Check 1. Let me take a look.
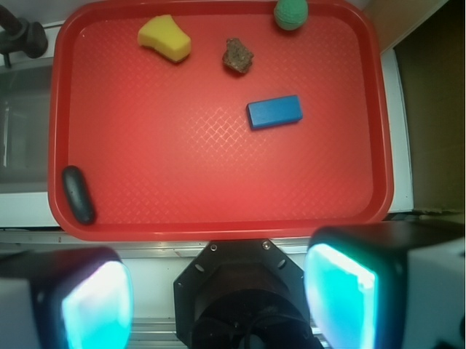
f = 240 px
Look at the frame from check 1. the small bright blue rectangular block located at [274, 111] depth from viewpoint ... 282 mm
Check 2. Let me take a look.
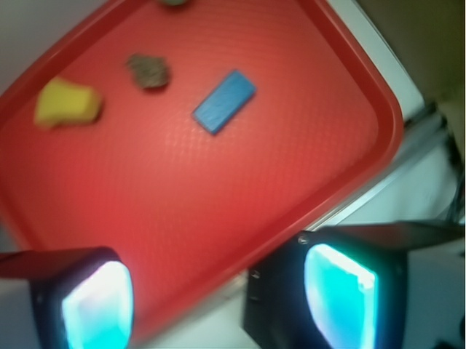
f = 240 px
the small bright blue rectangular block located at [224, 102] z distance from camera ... 231 mm
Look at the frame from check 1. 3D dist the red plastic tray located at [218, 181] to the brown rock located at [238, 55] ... 151 mm
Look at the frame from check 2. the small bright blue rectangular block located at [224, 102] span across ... 30 mm
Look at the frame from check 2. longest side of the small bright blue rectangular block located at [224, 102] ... 63 mm
